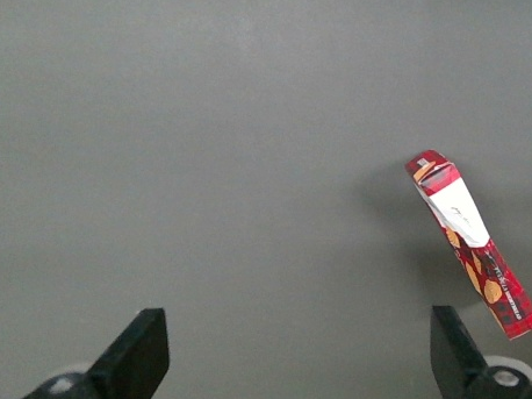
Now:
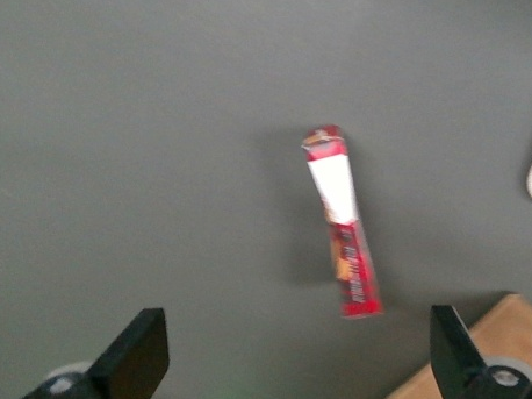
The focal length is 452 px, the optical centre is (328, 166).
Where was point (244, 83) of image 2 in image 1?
[329, 138]
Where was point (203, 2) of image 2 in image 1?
[268, 76]
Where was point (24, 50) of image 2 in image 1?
[118, 176]
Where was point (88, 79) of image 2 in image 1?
[182, 183]
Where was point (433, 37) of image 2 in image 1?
[501, 32]
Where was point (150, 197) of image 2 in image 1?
[271, 276]
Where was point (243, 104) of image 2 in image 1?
[334, 158]
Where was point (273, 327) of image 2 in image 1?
[428, 367]
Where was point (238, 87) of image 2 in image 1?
[324, 144]
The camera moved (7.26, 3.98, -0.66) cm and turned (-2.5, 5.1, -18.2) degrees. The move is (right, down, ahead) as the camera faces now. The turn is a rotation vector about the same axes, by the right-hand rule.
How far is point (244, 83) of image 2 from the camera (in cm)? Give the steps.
Same point in image 1: (329, 138)
Lens distortion: small
Corrected for the turn = (329, 138) rotated by (2.5, -5.1, 18.2) degrees = (301, 114)
Parallax in x = 301 − 244 = 57 px
Pixels from centre = 301 − 328 = -27 px
Depth = (focal length × move right − pixels from centre × move ahead) / parallax = (452 × 7.26 − (-27) × (-0.66)) / 57 = (3281.52 − 17.82) / 57 = 3263.7 / 57 = 57.3 cm
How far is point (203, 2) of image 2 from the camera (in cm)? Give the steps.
Same point in image 1: (268, 76)
Lens distortion: small
Corrected for the turn = (268, 76) rotated by (2.5, -5.1, 18.2) degrees = (262, 33)
Parallax in x = 262 − 203 = 59 px
Pixels from centre = 262 − 328 = -66 px
Depth = (focal length × move right − pixels from centre × move ahead) / parallax = (452 × 7.26 − (-66) × (-0.66)) / 59 = (3281.52 − 43.56) / 59 = 3237.96 / 59 = 54.9 cm
